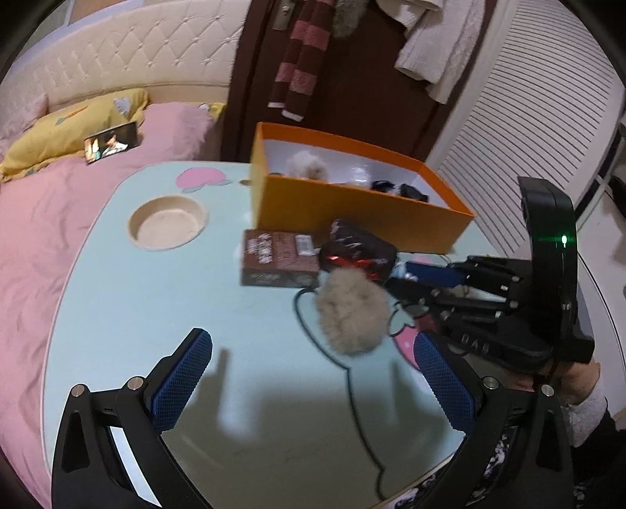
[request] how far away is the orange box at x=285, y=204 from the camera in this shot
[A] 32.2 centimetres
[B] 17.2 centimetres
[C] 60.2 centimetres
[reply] [B] 17.2 centimetres
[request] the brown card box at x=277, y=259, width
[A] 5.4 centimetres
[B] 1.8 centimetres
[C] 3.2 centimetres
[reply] [A] 5.4 centimetres
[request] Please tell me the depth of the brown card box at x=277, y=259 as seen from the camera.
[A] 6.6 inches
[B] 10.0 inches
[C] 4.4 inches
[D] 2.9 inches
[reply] [A] 6.6 inches
